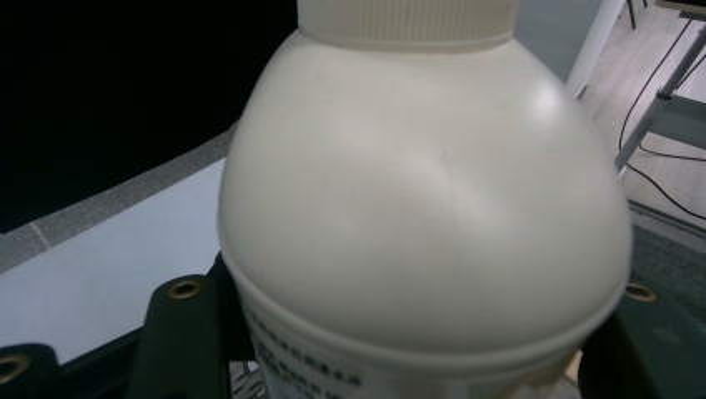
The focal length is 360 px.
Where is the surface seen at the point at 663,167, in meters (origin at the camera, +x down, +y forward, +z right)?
(-0.134, 1.509, 1.308)

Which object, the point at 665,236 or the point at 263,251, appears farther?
the point at 665,236

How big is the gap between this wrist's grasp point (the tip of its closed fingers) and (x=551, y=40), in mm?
1426

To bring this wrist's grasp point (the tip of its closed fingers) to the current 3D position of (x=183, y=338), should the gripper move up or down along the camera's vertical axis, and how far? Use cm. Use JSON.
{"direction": "down", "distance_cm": 2.0}

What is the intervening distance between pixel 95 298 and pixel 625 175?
5.809 feet

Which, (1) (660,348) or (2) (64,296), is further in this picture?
(2) (64,296)

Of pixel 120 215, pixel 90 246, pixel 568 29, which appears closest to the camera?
pixel 90 246

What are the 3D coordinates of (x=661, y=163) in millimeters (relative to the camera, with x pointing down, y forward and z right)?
(-150, 1528, 1317)

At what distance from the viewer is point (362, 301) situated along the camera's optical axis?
55mm

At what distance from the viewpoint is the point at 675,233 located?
4.079ft

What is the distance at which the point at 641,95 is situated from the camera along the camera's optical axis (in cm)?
191.9

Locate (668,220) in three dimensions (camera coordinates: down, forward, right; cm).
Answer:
(7.7, 128.8, 113.4)

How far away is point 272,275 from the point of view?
61 mm

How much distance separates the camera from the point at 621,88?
200.4 cm

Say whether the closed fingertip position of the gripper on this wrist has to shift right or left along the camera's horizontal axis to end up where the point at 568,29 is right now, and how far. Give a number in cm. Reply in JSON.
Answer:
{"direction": "right", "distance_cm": 71.1}

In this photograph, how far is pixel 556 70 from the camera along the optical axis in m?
1.283

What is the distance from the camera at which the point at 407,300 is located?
2.15 inches

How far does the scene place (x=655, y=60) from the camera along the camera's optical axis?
7.584 feet

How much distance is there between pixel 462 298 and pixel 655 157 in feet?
6.550

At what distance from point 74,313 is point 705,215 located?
1825mm

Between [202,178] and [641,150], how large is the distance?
1.872 m

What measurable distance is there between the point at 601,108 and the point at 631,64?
75.5cm

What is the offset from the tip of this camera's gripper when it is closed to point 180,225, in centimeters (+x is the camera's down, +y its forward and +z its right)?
(2.1, 27.1, -19.1)

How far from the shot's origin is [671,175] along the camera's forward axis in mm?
1469

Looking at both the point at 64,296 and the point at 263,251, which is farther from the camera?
the point at 64,296

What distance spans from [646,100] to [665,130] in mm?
870

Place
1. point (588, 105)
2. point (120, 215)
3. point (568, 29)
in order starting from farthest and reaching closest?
1. point (588, 105)
2. point (568, 29)
3. point (120, 215)
